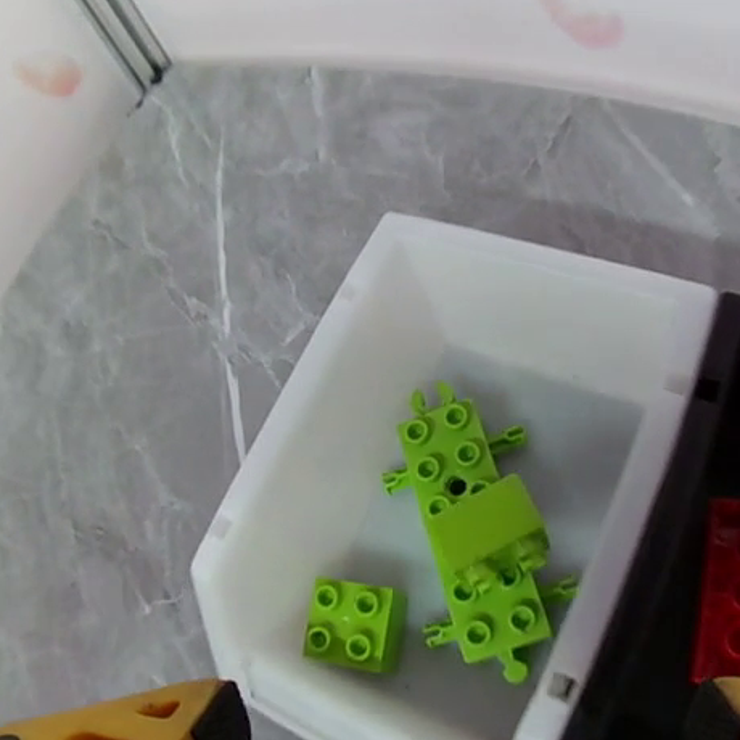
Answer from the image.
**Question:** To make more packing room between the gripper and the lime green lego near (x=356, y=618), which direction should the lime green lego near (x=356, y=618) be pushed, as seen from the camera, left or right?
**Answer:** Left.

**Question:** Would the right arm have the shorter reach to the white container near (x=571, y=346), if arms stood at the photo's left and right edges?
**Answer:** Yes.

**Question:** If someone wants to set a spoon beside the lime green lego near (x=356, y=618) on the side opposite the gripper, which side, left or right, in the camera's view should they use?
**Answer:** Left.

